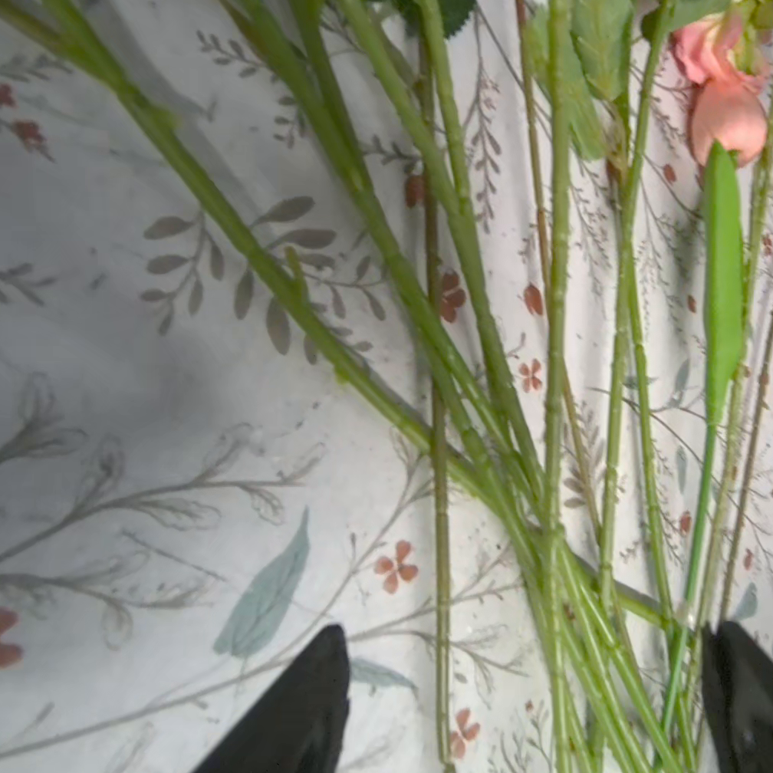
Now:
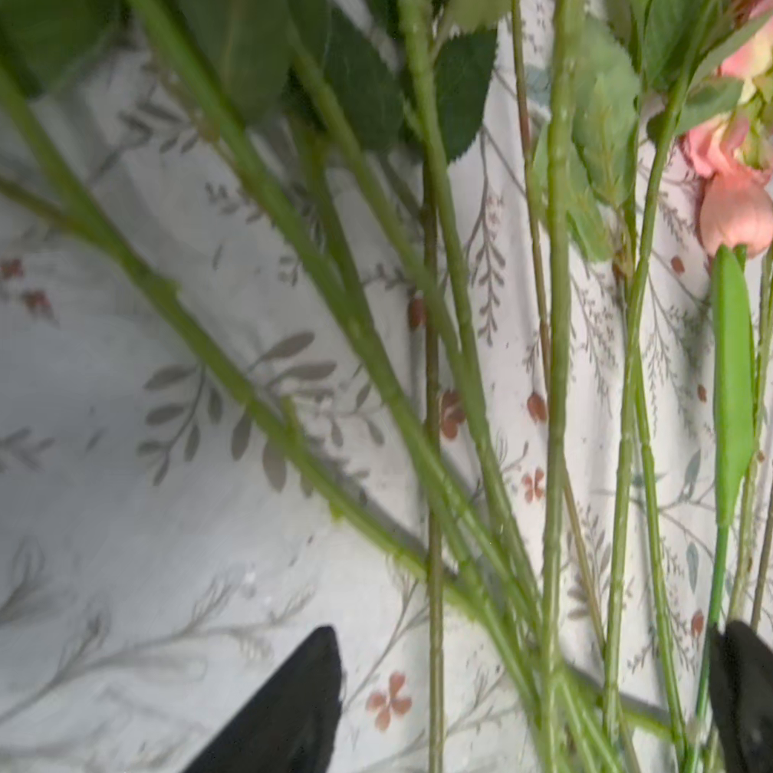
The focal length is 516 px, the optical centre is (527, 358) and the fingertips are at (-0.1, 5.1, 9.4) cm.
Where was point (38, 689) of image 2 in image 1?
[56, 521]
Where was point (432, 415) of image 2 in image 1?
[434, 291]
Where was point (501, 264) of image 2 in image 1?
[497, 151]
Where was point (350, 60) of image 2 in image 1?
out of view
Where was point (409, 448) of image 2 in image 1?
[409, 324]
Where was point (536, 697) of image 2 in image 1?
[539, 567]
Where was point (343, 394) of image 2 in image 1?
[343, 264]
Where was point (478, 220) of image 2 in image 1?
[473, 104]
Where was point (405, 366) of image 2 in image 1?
[404, 240]
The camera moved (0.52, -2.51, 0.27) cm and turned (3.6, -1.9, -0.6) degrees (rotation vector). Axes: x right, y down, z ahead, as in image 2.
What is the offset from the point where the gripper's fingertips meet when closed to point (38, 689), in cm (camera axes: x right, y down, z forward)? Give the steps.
In image 1: (56, 521)
Lens distortion: small
Corrected for the turn = (56, 521) rotated by (-3.6, 1.9, 0.6) degrees = (75, 547)
Parallax in y = 547 - 689 = -142 px
Pixels from centre = 547 - 358 = 189 px
Depth = (focal length × move down - pixels from centre × move ahead) / parallax = (516 × (-2.51) - 189 × 0.27) / (-142) = (-1295.16 - 51.03) / (-142) = -1346.19 / (-142) = 9.5 cm
Right of the camera ≈ -9.0 cm
Down from the camera ≈ 5.7 cm
From the fingertips = (right, down, depth) - fingertips = (-9.0, 5.7, 9.5) - (-0.1, 5.1, 9.4) = (-8.9, 0.6, 0.1) cm
Would the fingertips close on that exact spot? no
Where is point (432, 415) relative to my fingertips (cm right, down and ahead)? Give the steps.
In image 1: (434, 291)
Lens distortion: small, but non-square pixels can throw off triangulation
Depth ≈ 15.8 cm
Right of the camera = (x - centre x) × depth / focal length = (432 - 527) × 15.8 / 516 = -2.9 cm
Down from the camera = (y - centre y) × depth / focal length = (415 - 358) × 15.8 / 516 = 1.7 cm
From the fingertips = (right, down, depth) - fingertips = (-2.9, 1.7, 15.8) - (-0.1, 5.1, 9.4) = (-2.8, -3.4, 6.4) cm
Would the fingertips close on that exact spot? no
